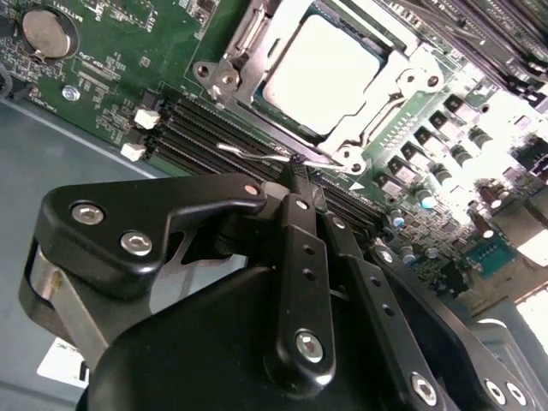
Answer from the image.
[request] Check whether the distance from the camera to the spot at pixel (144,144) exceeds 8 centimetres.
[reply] Yes
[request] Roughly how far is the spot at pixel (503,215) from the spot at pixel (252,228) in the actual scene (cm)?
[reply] 16.7
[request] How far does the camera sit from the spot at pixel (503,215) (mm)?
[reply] 197
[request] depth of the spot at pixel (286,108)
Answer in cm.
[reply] 16.2
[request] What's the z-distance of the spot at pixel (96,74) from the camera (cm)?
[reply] 16.5
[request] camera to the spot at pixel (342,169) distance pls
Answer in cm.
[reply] 18.8
